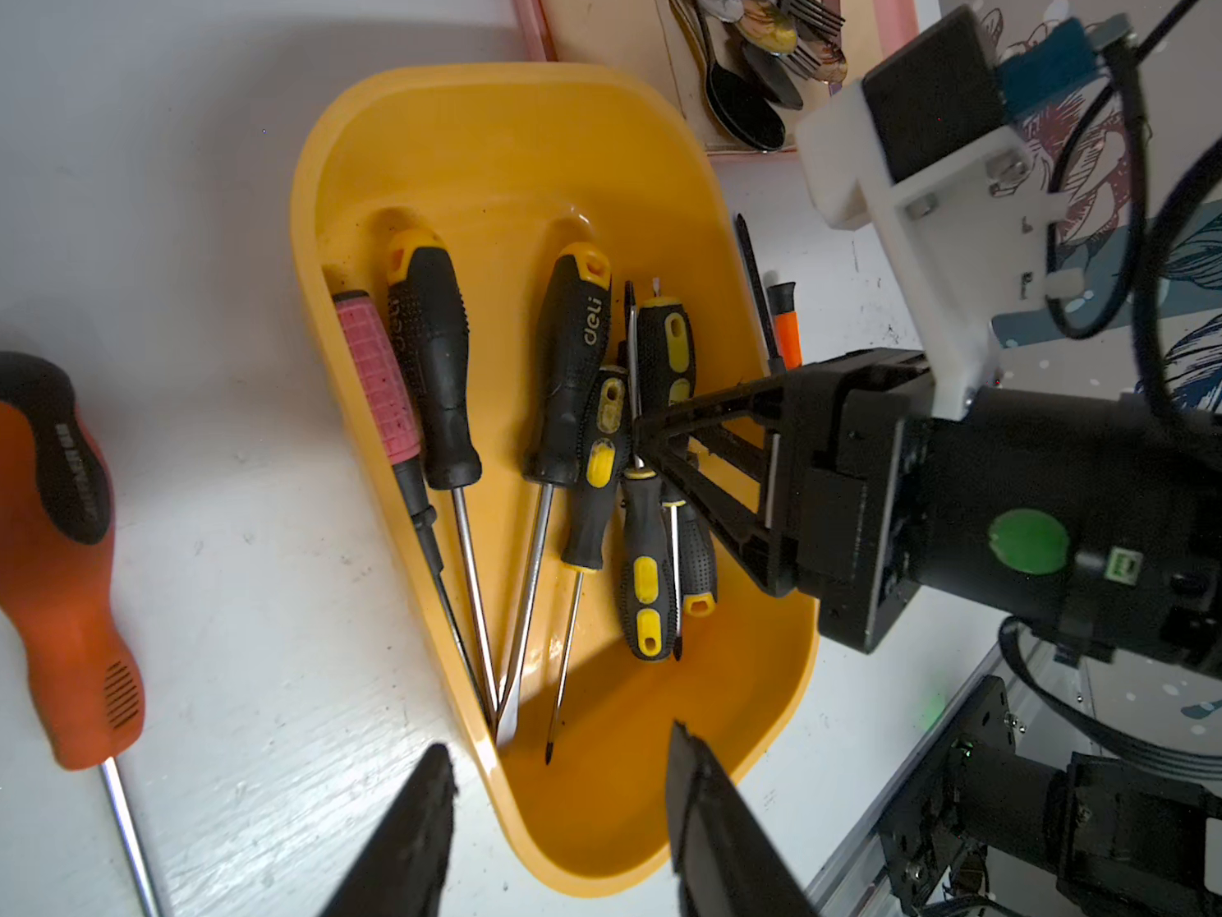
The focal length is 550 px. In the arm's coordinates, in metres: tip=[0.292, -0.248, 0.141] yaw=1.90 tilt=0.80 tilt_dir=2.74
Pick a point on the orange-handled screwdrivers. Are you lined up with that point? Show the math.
Orange-handled screwdrivers: at (34, 546)
Spot straight below the gripper: (364, 629)
Offset right in the image ≈ -0.085 m
Offset up in the image ≈ 0.032 m
Image right, in the arm's axes = (cos(yaw), sin(yaw)) = (cos(1.90), sin(1.90)) = (-0.323, 0.946)
Image up, in the arm's axes = (-sin(yaw), cos(yaw)) = (-0.946, -0.323)
Move = offset right * image right + offset up * image up = -0.085 * (-0.323, 0.946) + 0.032 * (-0.946, -0.323) = (-0.003, -0.091) m
New position = tip + move = (0.292, -0.248) + (-0.003, -0.091) = (0.289, -0.339) m
Length of the move = sqrt((-0.003)^2 + (-0.091)^2) = 0.091 m
Lined up (within 0.02 m)? 0.091 >= 0.02, so no
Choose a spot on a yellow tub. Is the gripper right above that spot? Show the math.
Yellow tub: at (503, 137)
Spot straight below the gripper: (364, 629)
Offset right in the image ≈ 0.033 m
Offset up in the image ≈ 0.162 m
Image right, in the arm's axes = (cos(yaw), sin(yaw)) = (cos(1.90), sin(1.90)) = (-0.323, 0.946)
Image up, in the arm's axes = (-sin(yaw), cos(yaw)) = (-0.946, -0.323)
Move = offset right * image right + offset up * image up = 0.033 * (-0.323, 0.946) + 0.162 * (-0.946, -0.323) = (-0.164, -0.021) m
New position = tip + move = (0.292, -0.248) + (-0.164, -0.021) = (0.128, -0.269) m
Length of the move = sqrt((-0.164)^2 + (-0.021)^2) = 0.165 m
Lined up (within 0.02 m)? 0.165 >= 0.02, so no
